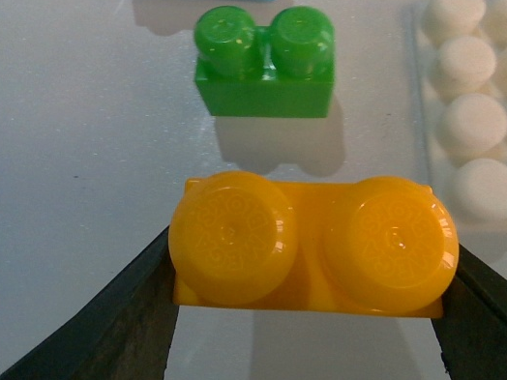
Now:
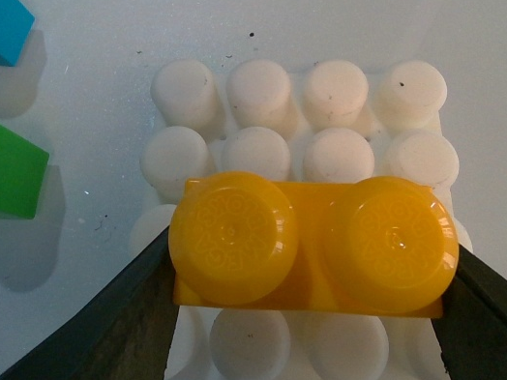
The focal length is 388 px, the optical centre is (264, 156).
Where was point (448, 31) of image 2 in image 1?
out of view
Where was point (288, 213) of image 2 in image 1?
moved
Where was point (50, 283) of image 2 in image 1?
[345, 171]
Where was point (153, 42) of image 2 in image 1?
out of view
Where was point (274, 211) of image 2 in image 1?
moved
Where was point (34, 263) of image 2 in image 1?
[328, 156]
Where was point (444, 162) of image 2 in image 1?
out of view
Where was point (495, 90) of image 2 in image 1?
out of view
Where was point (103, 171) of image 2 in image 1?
[372, 84]
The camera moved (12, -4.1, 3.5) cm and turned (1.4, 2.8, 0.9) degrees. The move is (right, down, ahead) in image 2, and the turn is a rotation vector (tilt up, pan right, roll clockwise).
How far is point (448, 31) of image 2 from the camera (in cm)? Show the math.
In image 1: out of view, so can't triangulate
Depth ≈ 19.5 cm
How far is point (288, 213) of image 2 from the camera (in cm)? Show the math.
In image 1: it moved, so can't triangulate
Depth ≈ 7.6 cm
